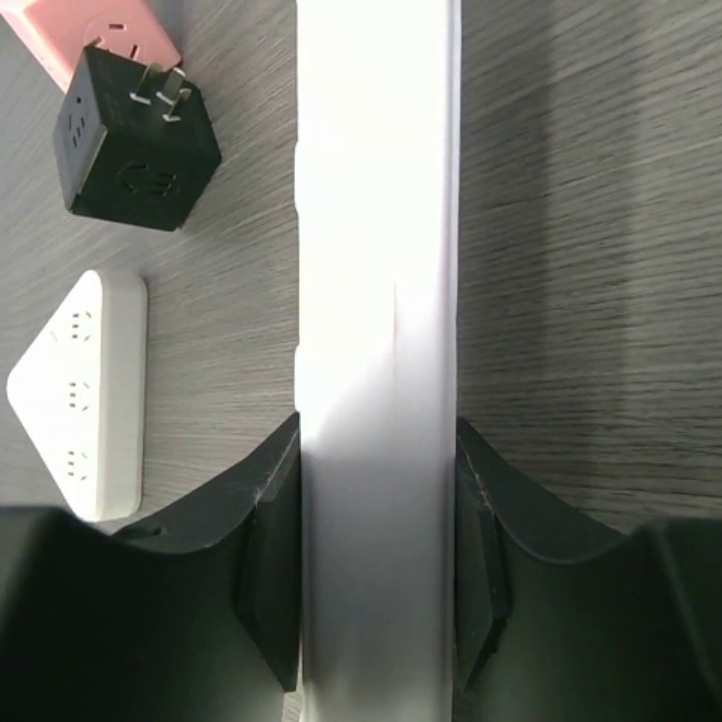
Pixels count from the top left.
**Question:** Which way should the camera pan to push the black plug further from the centre of the view, right or left?
**Answer:** Right.

**Question:** Would turning the camera to the left make the power strip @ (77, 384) drift toward the edge of the frame?
**Answer:** No.

